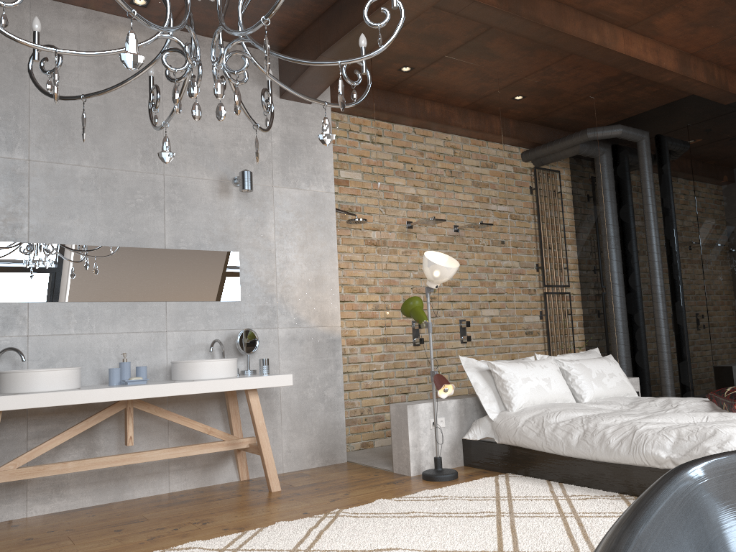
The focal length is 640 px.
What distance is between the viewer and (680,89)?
591 cm

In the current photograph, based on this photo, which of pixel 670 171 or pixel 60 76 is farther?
pixel 670 171

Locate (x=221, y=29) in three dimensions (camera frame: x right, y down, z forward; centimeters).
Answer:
(-52, -88, 228)

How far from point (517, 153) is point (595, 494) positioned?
3.22m

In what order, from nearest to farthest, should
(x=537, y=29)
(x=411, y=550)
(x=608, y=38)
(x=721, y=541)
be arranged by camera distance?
(x=721, y=541)
(x=411, y=550)
(x=537, y=29)
(x=608, y=38)

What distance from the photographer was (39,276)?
406cm

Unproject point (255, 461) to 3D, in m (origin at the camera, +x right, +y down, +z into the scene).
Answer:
(-0.84, 1.38, 4.74)

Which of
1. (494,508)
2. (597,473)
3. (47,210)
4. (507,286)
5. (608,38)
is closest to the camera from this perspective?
(494,508)

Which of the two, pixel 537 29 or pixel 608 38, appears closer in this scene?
pixel 537 29

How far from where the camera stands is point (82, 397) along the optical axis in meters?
3.61

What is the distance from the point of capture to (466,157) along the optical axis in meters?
5.46

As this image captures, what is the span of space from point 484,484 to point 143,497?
2256mm

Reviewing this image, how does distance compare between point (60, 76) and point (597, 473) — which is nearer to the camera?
point (597, 473)

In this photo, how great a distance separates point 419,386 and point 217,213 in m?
2.02

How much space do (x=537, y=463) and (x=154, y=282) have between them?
2885mm

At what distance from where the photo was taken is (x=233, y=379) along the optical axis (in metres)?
4.12

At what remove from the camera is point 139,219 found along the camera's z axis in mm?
4466

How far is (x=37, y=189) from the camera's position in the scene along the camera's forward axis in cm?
413

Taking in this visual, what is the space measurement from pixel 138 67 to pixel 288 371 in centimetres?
338

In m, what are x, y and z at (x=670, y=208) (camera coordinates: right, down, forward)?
(3.24, -0.72, 6.84)

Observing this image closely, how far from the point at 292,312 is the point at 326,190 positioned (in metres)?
1.09

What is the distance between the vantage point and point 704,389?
6.50 m

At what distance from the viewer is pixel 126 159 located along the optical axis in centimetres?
447
